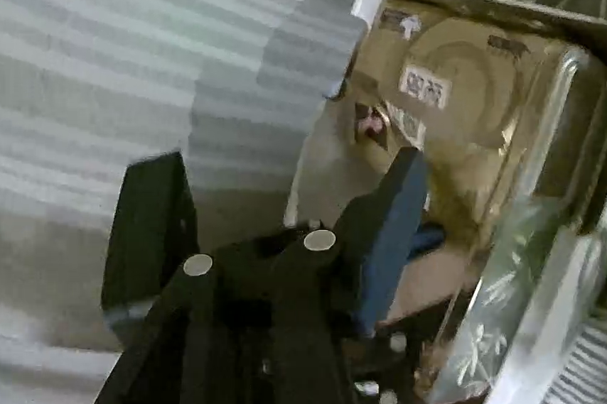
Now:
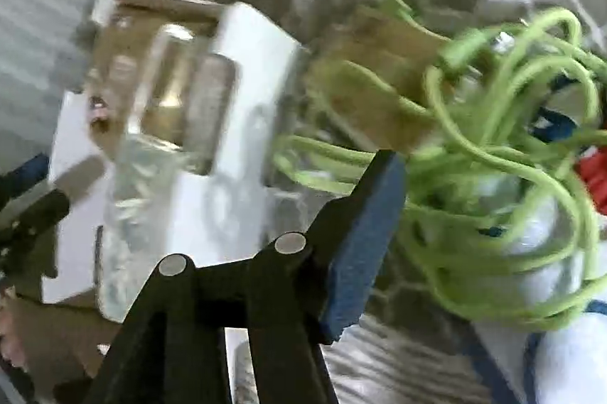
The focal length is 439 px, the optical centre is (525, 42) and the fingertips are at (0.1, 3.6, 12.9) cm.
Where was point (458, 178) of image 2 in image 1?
out of view
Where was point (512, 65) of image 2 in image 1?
out of view
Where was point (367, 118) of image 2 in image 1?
out of view
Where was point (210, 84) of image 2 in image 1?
[596, 122]
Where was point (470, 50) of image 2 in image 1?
out of view
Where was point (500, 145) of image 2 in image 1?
out of view
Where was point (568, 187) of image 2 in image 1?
out of view
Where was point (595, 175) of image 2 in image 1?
out of view
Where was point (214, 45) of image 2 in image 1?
out of view
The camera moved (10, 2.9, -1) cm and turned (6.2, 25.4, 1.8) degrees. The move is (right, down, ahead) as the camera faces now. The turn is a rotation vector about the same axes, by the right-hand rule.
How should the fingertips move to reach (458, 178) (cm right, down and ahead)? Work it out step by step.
Same point in image 1: out of view, so can't triangulate
Estimated depth ≈ 16.5 cm
Right of the camera ≈ -2.6 cm
Down from the camera ≈ 5.3 cm
From the fingertips = (right, down, depth) − fingertips = (-2.6, 5.3, 16.5) − (0.1, 3.6, 12.9) = (-2.7, 1.7, 3.6) cm
Between the fingers? no
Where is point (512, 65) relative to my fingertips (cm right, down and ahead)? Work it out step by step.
Same point in image 1: out of view, so can't triangulate
Estimated depth ≈ 17.8 cm
Right of the camera = (x − centre x) × depth ÷ focal length = (512 − 525) × 17.8 ÷ 439 = -0.5 cm
Down from the camera = (y − centre y) × depth ÷ focal length = (65 − 42) × 17.8 ÷ 439 = 0.9 cm
From the fingertips = (right, down, depth) − fingertips = (-0.5, 0.9, 17.8) − (0.1, 3.6, 12.9) = (-0.6, -2.7, 4.9) cm
Between the fingers? no
